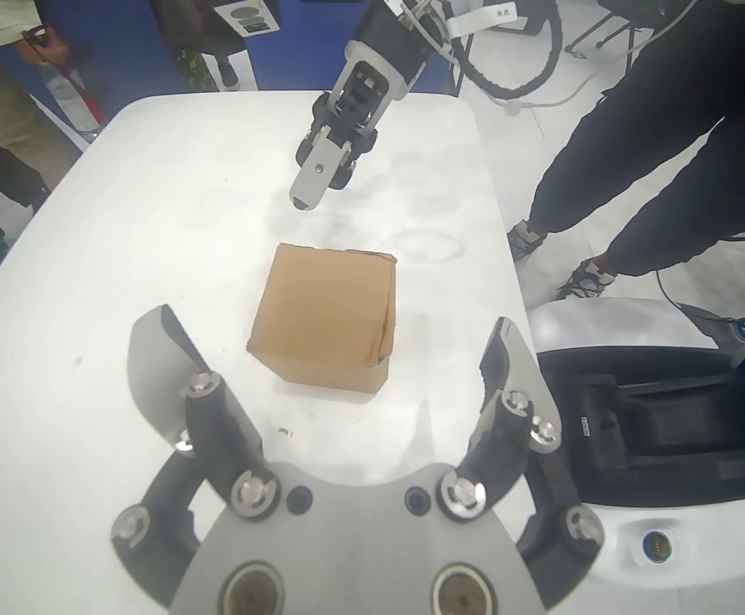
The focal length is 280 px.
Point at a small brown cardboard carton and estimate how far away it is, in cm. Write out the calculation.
Pixel: (324, 323)
Endpoints: (258, 307), (394, 325)
Span in pixels = √((394 - 258)² + (325 - 307)²) = 137 px
True span ≈ 8.3 cm
Distance from the camera = focal length × true span / span in pixels = 280 × 8.3 / 137 = 17.0 cm
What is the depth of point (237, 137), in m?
0.395
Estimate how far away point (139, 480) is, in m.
0.202
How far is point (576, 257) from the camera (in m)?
1.132
